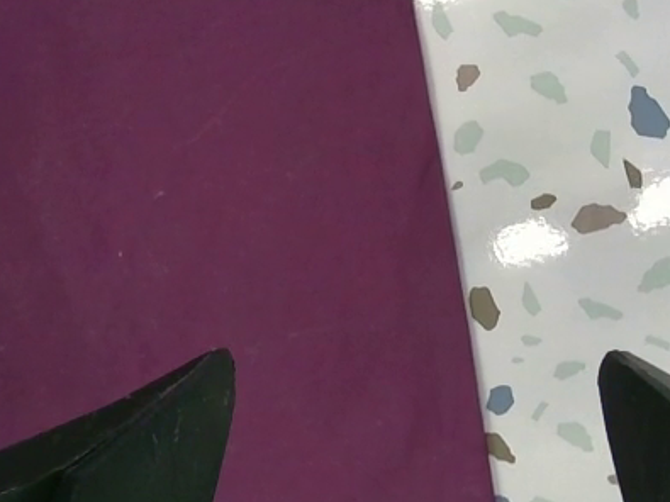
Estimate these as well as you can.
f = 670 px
> Which one's further back, the spot at pixel (633, 78) or the spot at pixel (11, 414)? Answer in a sentence.
It's the spot at pixel (11, 414).
> The spot at pixel (497, 390) closer than the spot at pixel (241, 419)? Answer yes or no.
Yes.
> Please compute the straight-line distance between the spot at pixel (241, 419) and the spot at pixel (452, 211). Answer in a sentence.
I get 15.5 cm.
> What is the distance between the spot at pixel (11, 414) and the spot at pixel (435, 306), measured point to point? Tell me briefly.
Roughly 25.6 cm in a straight line.
> How far is the spot at pixel (150, 217) beyond the spot at pixel (452, 211) as seen from the camera? Tell me briefly.
4.6 cm farther.
> how far away is the spot at pixel (435, 306) from the camera in this shot
Tell me briefly.
Estimated at 29.1 cm.
